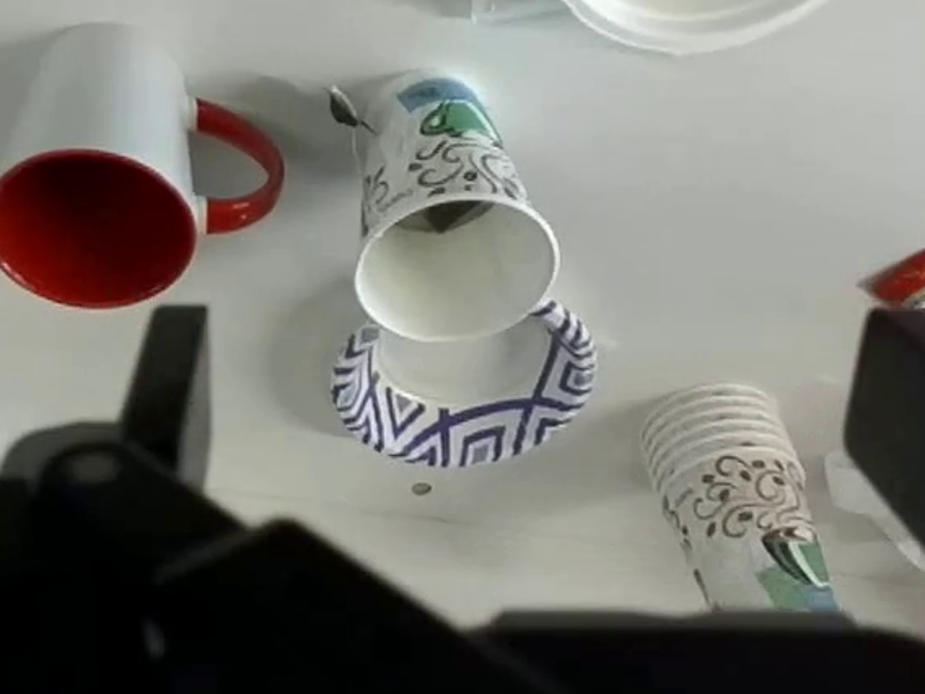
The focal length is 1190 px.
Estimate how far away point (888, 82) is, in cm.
58.9
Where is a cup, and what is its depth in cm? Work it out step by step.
Location: (95, 214)
Edges: (30, 289), (188, 94)
Span in the image = √((188 - 30)² + (289 - 94)²) = 251 px
Physical span ≈ 11.3 cm
Distance from the camera = focal length × physical span / span in the image = 1190 × 11.3 / 251 = 53.6 cm
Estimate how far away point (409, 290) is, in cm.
55.1
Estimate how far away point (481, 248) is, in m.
0.563
